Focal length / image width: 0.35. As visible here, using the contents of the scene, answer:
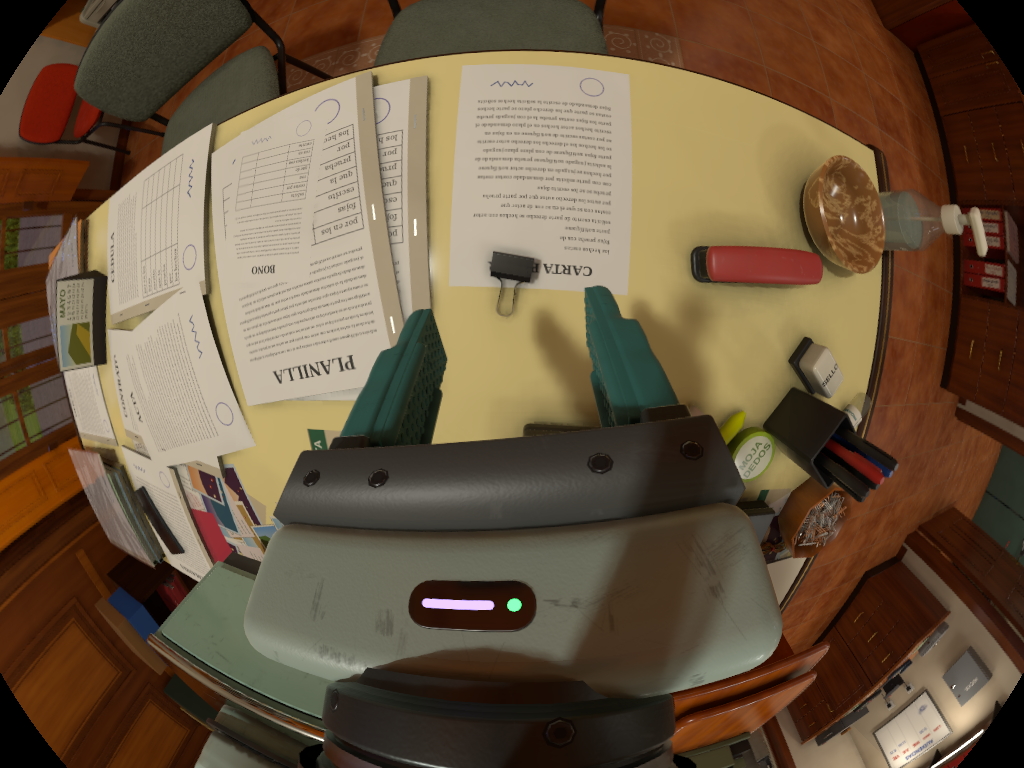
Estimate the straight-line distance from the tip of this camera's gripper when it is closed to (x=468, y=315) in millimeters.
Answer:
145

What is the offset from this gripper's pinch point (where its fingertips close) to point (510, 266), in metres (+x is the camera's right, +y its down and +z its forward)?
(-0.001, -0.064, 0.110)

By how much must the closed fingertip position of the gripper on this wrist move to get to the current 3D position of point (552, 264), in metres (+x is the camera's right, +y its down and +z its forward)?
(0.033, -0.071, 0.122)

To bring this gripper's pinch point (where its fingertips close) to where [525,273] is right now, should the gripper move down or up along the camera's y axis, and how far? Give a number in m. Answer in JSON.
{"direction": "up", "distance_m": 0.059}

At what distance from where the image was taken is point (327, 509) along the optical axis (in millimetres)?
61

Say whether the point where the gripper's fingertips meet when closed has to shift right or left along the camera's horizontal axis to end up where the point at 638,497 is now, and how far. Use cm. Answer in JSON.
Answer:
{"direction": "right", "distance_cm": 2.1}

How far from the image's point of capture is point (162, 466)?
357 mm

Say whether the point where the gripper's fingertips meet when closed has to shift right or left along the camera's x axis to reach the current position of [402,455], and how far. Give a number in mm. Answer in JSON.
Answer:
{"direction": "left", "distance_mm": 22}

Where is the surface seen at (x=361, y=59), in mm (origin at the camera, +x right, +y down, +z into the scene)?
(-525, -1132, 784)

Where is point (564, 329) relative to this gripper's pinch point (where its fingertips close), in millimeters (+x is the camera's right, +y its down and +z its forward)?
(44, -19, 137)

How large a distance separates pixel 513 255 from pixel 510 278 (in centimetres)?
2.0

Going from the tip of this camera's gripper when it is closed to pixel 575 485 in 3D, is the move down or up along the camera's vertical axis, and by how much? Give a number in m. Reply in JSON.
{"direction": "down", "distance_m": 0.043}

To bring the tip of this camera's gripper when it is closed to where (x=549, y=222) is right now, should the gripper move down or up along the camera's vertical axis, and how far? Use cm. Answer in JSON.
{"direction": "up", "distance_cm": 10.4}

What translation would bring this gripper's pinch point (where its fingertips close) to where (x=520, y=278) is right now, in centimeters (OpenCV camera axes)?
(0.7, -5.7, 11.9)

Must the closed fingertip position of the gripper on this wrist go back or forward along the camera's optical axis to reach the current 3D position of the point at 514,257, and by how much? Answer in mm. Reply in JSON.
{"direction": "forward", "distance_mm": 107}

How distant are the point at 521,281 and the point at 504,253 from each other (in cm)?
2.7

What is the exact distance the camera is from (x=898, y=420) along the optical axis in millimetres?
1067

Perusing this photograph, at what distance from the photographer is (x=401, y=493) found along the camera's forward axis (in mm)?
62

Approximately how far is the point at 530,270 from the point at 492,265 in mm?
29

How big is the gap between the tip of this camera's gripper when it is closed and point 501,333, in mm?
141
